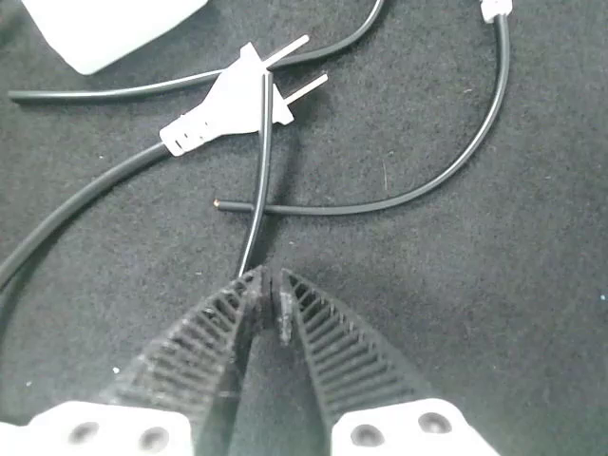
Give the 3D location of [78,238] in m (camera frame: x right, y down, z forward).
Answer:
(-0.068, 0.006, 0.134)

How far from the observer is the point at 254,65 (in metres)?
0.126

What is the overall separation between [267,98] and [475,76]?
70 mm

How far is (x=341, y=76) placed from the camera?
14.0 centimetres

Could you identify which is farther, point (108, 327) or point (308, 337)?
point (108, 327)

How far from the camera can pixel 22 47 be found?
13.8 cm

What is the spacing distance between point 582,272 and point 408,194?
6.0cm

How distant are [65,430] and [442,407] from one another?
6.4 centimetres

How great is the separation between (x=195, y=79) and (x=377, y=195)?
0.226 feet

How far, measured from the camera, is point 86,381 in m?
0.131

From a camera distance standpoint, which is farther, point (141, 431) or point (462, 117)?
point (462, 117)

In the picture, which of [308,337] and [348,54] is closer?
[308,337]

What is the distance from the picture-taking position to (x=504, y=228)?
13.8 cm

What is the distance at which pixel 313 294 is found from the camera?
4.43 inches

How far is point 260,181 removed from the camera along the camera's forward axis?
0.129 metres

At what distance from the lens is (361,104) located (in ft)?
0.458

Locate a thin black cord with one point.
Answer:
(258, 180)

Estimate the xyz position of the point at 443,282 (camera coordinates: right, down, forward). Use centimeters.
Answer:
(4.5, 2.0, 13.6)
